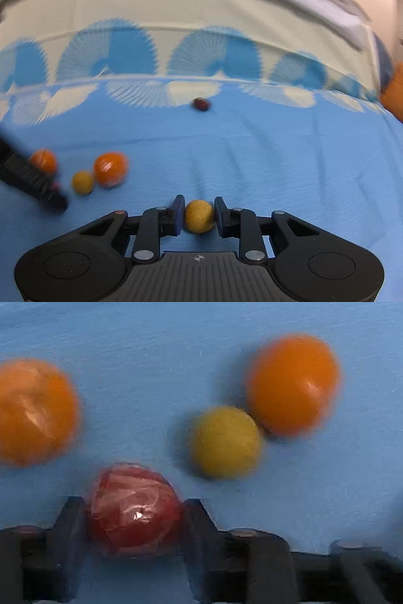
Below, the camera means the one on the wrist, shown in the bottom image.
Confirm or deny: the small yellow fruit at [225, 442] is wider than 2 inches.
A) No B) Yes
A
